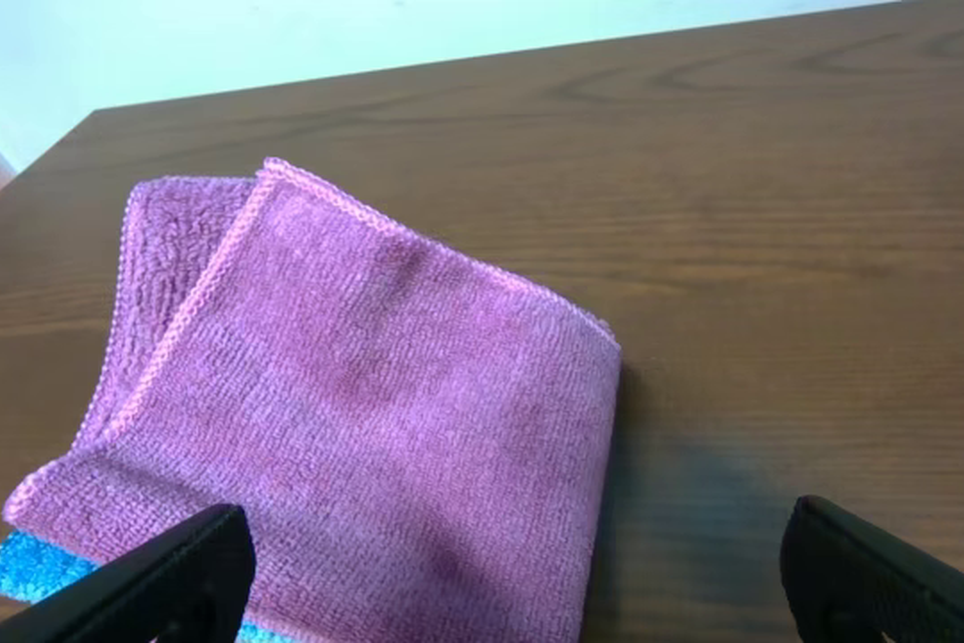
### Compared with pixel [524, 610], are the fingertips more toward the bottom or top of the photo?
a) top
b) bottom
a

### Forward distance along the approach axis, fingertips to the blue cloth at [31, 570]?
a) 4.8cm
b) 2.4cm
a

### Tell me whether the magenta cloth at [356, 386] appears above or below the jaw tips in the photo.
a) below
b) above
b

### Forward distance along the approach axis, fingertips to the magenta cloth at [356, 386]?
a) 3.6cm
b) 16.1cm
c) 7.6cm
c

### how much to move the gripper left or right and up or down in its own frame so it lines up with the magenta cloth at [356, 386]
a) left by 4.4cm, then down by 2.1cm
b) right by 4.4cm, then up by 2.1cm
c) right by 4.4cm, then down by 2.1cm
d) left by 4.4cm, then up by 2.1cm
a

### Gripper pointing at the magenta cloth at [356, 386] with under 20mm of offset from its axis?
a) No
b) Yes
a

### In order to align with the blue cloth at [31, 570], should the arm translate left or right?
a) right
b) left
b

